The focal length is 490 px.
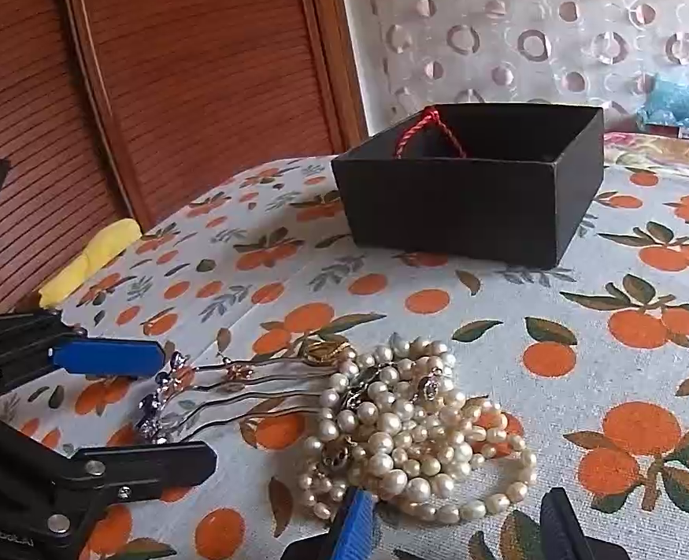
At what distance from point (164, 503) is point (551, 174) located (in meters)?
0.212

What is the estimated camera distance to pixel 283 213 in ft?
1.274

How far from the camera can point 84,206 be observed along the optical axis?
0.890 metres

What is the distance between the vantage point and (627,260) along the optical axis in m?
0.217

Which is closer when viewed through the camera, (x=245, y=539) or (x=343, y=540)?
(x=343, y=540)

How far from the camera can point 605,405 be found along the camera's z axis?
5.76 inches

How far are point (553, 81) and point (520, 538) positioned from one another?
213.5 centimetres

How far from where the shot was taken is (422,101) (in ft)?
7.387

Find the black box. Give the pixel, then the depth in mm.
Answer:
(475, 197), 230 mm

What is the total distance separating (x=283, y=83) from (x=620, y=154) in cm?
91.9

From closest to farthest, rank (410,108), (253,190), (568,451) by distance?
(568,451), (253,190), (410,108)

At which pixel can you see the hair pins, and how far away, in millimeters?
[183,393], 224 millimeters

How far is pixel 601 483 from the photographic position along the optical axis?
122 millimetres

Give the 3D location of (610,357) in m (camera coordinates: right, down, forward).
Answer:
(0.102, 0.027, 0.165)

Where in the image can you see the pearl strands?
(411, 433)

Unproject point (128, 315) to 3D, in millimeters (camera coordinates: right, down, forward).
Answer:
(-155, 18, 322)

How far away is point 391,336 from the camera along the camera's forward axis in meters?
0.213

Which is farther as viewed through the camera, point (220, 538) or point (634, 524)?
point (220, 538)

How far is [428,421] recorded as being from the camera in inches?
5.80

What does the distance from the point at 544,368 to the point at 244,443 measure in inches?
4.78
